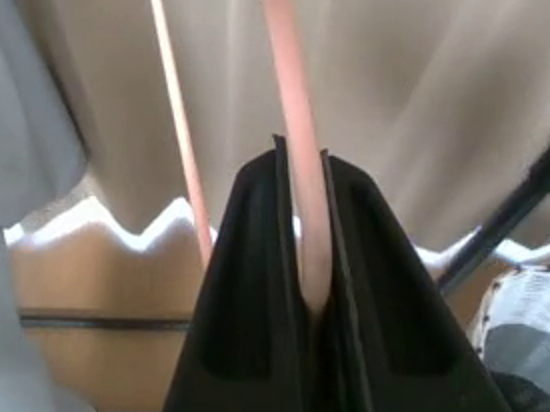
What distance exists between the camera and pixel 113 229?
1.146 m

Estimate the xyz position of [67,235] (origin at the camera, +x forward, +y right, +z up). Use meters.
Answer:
(1.131, -0.364, -0.051)

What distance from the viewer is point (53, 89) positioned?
813 mm

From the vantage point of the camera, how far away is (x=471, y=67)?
0.851 meters

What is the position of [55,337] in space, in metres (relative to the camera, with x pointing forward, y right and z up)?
(1.070, -0.365, -0.218)

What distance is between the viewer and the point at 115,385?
1.055m

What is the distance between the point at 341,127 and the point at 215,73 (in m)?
0.220

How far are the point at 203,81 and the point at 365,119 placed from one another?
245 mm

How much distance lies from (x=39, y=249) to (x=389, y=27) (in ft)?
2.300

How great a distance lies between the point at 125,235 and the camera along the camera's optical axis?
1.146 meters

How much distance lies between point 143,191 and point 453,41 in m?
0.568

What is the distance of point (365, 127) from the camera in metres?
0.961

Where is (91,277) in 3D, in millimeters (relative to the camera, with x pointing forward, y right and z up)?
(1110, -315, -122)

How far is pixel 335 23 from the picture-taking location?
2.542ft

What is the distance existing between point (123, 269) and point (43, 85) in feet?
1.403

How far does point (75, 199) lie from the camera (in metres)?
1.145

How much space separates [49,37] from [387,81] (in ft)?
1.427

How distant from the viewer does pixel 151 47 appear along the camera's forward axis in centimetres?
78.5
